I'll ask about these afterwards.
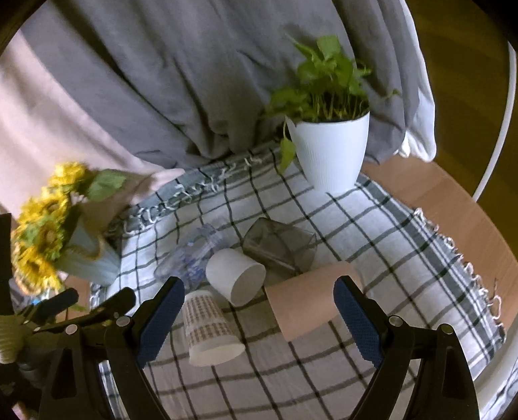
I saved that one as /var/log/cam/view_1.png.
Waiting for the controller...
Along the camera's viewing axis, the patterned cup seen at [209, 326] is 210 mm out.
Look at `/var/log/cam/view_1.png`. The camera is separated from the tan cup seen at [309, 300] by 200 mm.
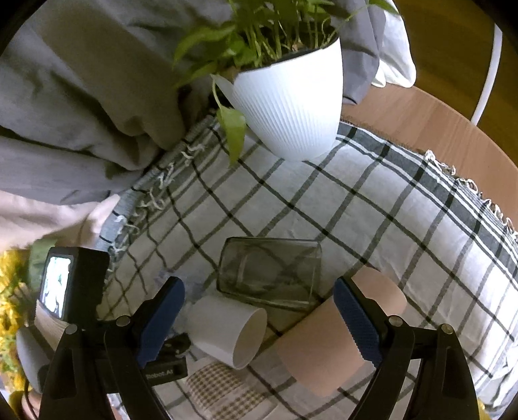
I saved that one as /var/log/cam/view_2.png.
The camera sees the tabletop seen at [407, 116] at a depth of 244 mm.
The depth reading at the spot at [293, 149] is 240 mm.
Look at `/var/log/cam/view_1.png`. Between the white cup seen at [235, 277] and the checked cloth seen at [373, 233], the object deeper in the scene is the checked cloth.
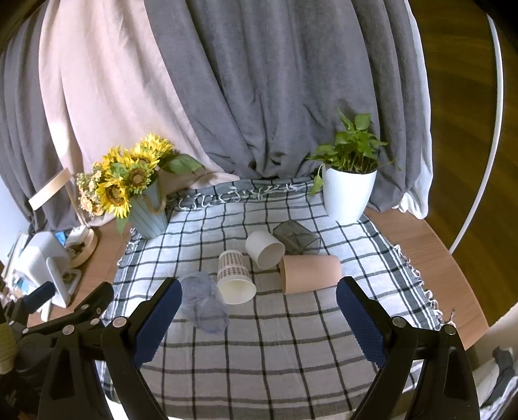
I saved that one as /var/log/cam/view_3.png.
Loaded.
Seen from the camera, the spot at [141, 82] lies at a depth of 400 mm.
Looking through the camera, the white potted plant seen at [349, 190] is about 437 mm away.
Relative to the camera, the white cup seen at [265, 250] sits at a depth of 392 mm.
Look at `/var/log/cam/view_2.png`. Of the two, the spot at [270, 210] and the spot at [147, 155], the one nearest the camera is the spot at [270, 210].
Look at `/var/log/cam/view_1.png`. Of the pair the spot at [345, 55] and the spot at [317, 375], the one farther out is the spot at [345, 55].
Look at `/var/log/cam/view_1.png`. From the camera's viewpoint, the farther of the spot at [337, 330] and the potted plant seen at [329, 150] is the potted plant seen at [329, 150].
